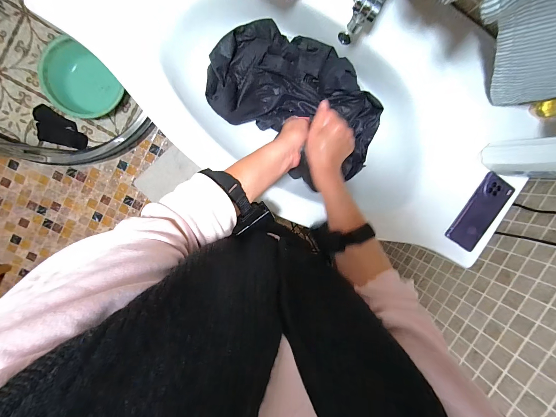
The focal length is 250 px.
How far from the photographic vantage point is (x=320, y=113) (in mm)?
430

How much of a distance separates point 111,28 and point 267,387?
628 millimetres

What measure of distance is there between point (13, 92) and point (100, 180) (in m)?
0.63

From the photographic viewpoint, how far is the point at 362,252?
37.3 centimetres

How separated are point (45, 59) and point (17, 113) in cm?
36.4

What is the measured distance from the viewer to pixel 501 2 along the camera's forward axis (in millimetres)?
281

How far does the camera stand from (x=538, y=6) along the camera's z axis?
0.37m

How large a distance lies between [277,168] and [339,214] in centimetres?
12.2

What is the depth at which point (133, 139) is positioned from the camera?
1360 millimetres

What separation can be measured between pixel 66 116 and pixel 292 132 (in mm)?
1477

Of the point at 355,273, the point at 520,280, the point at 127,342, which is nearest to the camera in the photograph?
the point at 127,342

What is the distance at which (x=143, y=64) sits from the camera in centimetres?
47.2

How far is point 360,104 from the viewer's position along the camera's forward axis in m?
0.62

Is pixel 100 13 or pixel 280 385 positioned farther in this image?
pixel 100 13

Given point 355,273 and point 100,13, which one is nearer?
point 355,273

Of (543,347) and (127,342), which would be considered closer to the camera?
(127,342)

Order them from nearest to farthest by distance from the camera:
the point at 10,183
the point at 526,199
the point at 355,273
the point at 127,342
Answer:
the point at 127,342 < the point at 355,273 < the point at 526,199 < the point at 10,183

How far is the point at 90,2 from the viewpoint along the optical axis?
466mm

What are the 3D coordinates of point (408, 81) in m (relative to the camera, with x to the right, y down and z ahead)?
(0.271, -0.263, 0.528)

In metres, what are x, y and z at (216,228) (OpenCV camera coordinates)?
(-0.085, 0.028, 0.350)

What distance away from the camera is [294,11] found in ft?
1.71

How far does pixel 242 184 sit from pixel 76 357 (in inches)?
10.83

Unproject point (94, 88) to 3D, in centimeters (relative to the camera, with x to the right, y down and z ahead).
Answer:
(-96.9, -63.6, 134.9)
